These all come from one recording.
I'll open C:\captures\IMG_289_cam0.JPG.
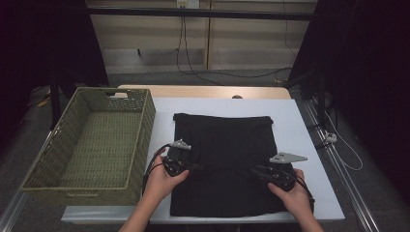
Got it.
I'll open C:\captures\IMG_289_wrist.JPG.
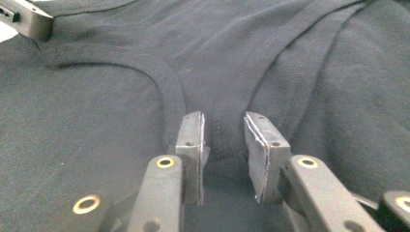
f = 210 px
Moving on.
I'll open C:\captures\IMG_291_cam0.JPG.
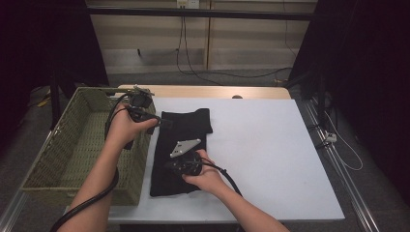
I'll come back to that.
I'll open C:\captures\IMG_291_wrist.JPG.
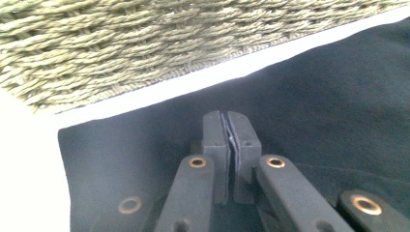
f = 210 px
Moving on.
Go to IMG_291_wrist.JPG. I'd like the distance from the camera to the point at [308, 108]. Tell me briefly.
I'd estimate 14.8 cm.
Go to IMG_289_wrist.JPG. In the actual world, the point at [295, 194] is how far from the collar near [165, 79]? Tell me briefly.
About 12.1 cm.
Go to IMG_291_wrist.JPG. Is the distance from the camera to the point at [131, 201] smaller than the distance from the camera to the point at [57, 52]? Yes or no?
yes
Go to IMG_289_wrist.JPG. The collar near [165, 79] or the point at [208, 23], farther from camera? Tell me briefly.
The point at [208, 23], by depth.
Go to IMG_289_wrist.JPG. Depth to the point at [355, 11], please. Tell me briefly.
Roughly 16.4 cm from the viewpoint.
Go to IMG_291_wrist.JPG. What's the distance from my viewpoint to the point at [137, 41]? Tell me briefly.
The point at [137, 41] sits about 13.5 cm away.
